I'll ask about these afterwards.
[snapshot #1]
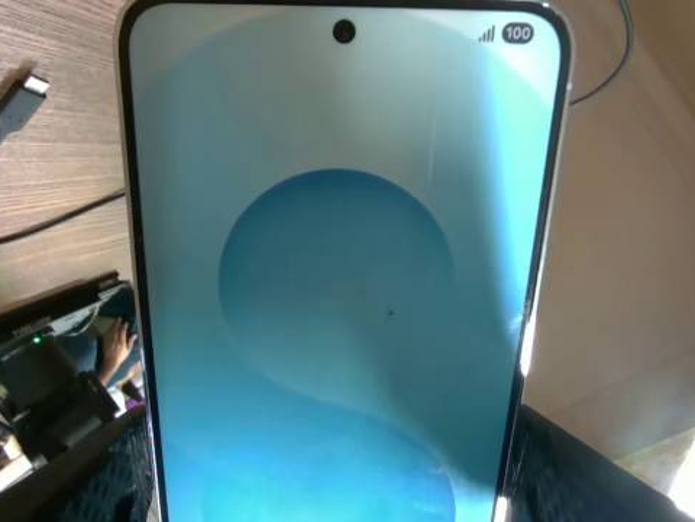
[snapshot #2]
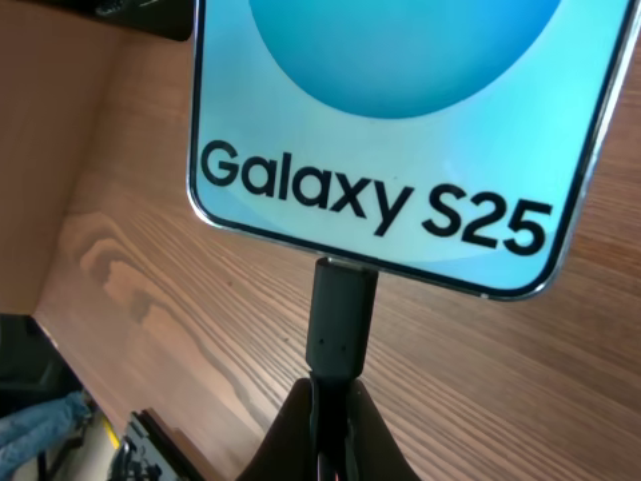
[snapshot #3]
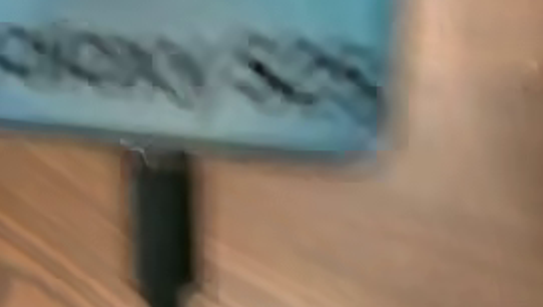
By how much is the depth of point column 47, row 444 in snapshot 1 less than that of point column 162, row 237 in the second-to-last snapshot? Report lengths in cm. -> 15.0 centimeters
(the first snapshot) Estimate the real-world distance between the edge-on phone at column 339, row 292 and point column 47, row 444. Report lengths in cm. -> 47.5 centimeters
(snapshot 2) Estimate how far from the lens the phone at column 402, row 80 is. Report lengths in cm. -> 7.0 centimeters
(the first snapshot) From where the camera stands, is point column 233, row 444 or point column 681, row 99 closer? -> Point column 233, row 444
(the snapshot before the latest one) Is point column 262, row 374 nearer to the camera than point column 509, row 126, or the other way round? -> Point column 509, row 126
